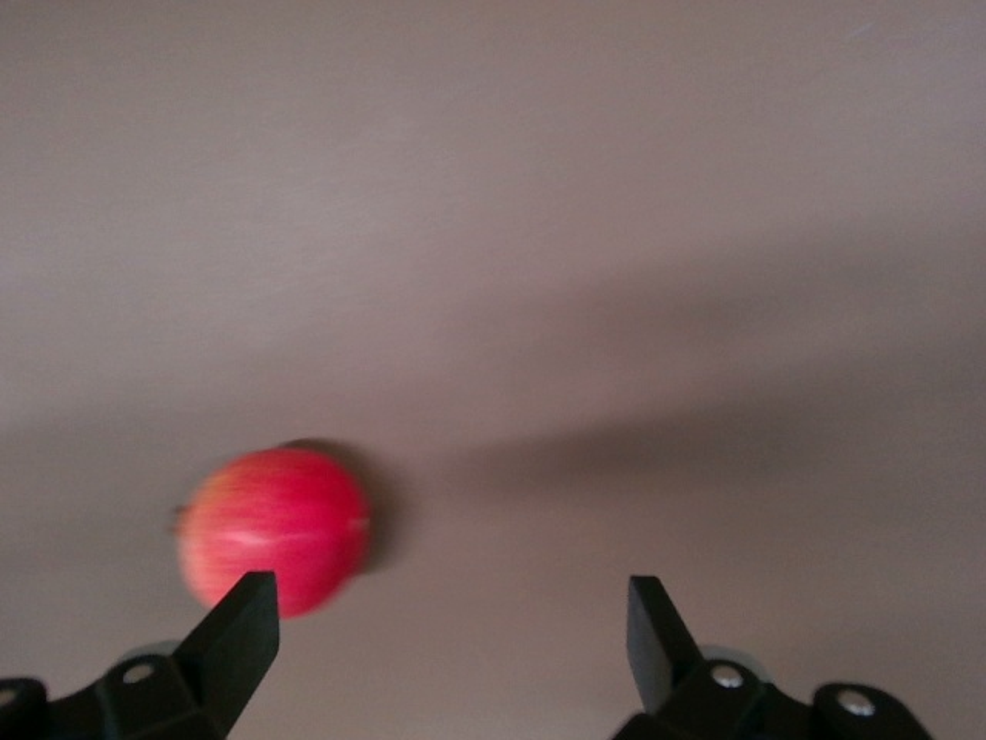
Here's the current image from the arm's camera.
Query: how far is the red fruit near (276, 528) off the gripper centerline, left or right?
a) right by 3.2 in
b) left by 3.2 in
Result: b
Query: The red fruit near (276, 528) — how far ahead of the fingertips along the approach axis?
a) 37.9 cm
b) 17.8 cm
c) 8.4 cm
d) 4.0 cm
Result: c
